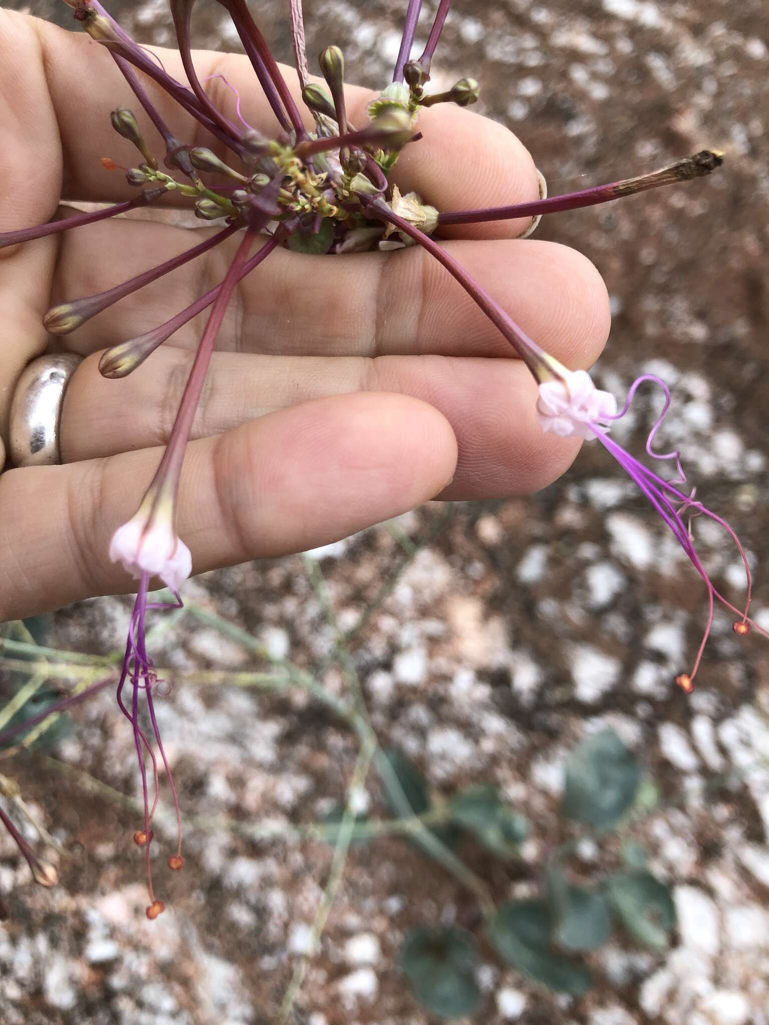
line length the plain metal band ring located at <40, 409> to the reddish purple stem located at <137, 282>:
1.5 inches.
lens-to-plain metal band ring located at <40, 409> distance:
9.0 inches.
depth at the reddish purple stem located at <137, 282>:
8.1 inches.
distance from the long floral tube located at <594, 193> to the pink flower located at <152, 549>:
3.5 inches.
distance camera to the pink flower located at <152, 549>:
7.0 inches.
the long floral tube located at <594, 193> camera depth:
7.7 inches.
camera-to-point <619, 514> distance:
11.6 inches.
